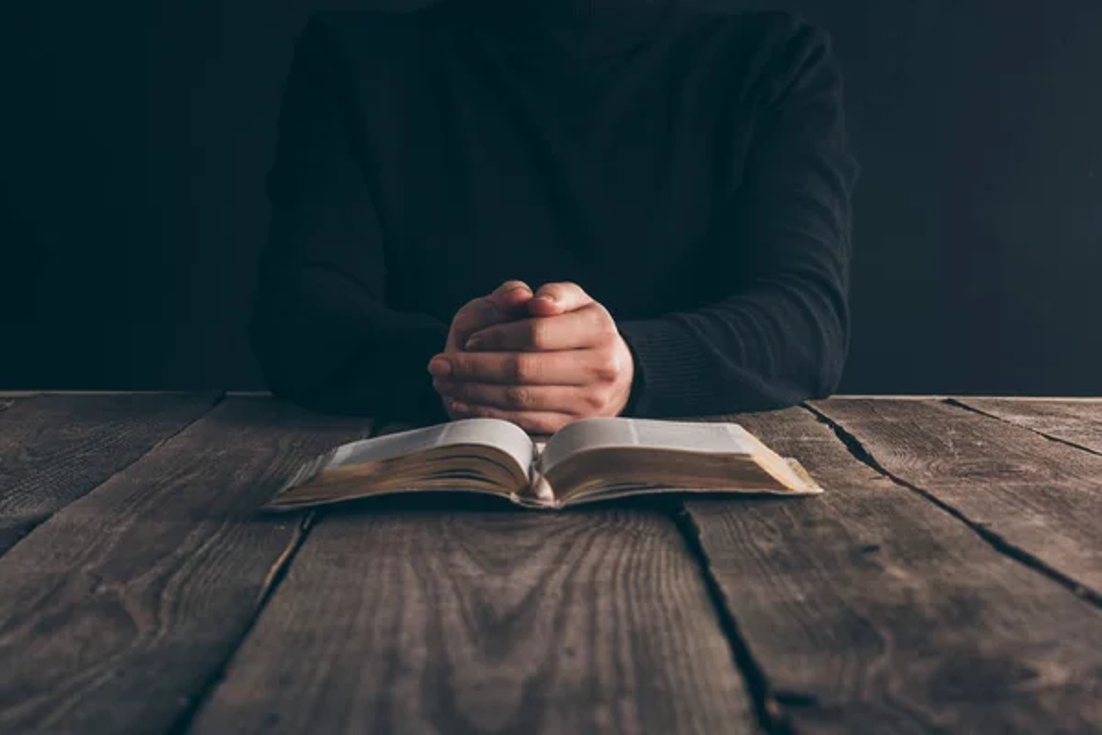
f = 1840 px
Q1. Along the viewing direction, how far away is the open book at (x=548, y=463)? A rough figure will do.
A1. I'd say 102 centimetres.

